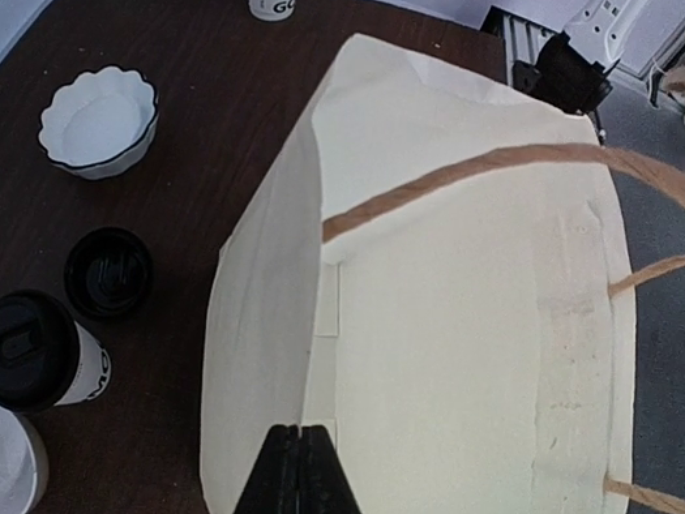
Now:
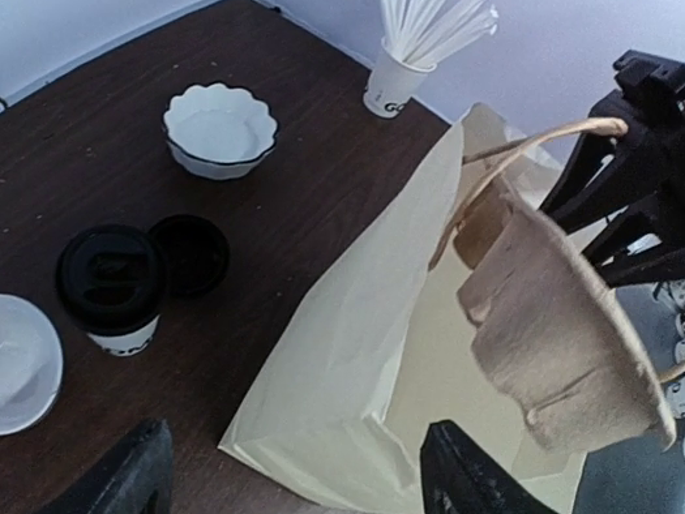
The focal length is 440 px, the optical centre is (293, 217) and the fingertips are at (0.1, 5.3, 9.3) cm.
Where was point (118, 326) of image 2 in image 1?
[48, 396]
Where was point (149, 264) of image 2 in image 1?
[42, 328]
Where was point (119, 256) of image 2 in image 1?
[16, 330]
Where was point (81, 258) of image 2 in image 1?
out of view
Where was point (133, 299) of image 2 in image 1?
[41, 370]
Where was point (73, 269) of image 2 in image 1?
out of view
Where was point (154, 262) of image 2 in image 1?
[46, 324]
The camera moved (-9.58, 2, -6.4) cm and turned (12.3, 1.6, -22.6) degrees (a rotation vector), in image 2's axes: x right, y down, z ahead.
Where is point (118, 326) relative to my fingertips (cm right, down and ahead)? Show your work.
In image 1: (48, 396)
Lens distortion: too large to triangulate
Depth by eye ≈ 27.8 cm
Right of the camera ≈ -12.0 cm
Down from the camera ≈ 7.4 cm
Offset = (right, down, depth) - fingertips = (-12.0, 7.4, 27.8) - (0.1, 5.3, 9.3) = (-12.1, 2.1, 18.5) cm
Between the fingers? no
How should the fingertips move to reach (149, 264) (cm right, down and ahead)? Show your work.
In image 1: (42, 328)
Lens distortion: too large to triangulate
Depth by eye ≈ 29.8 cm
Right of the camera ≈ -10.2 cm
Down from the camera ≈ 3.3 cm
Offset = (right, down, depth) - fingertips = (-10.2, 3.3, 29.8) - (0.1, 5.3, 9.3) = (-10.3, -2.0, 20.5) cm
Between the fingers? no
